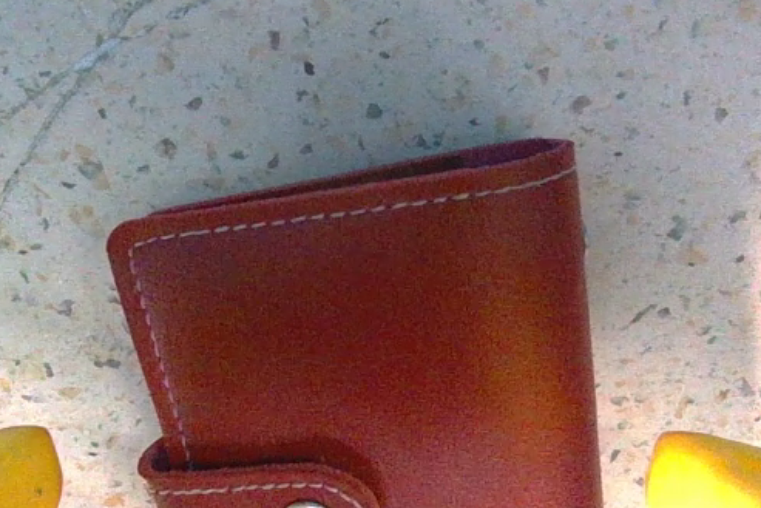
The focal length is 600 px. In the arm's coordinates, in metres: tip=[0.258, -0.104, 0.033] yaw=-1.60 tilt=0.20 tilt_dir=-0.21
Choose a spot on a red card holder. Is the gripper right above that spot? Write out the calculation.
Red card holder: at (361, 342)
Going straight down, the gripper lands at: (350, 452)
Offset right in the picture ≈ 0.001 m
Offset up in the picture ≈ 0.019 m
Picture right, in the arm's axes = (cos(yaw), sin(yaw)) = (cos(-1.60), sin(-1.60)) = (-0.029, -1.000)
Picture up, in the arm's axes = (-sin(yaw), cos(yaw)) = (1.000, -0.029)
Move = offset right × picture right + offset up × picture up = 0.001 × (-0.029, -1.000) + 0.019 × (1.000, -0.029) = (0.019, -0.002) m
Target = tip + move = (0.258, -0.104) + (0.019, -0.002) = (0.277, -0.106) m
Distance to move = √(0.019² + (-0.002)²) = 0.019 m
Lined up (within 0.02 m)? 0.019 < 0.02, so yes
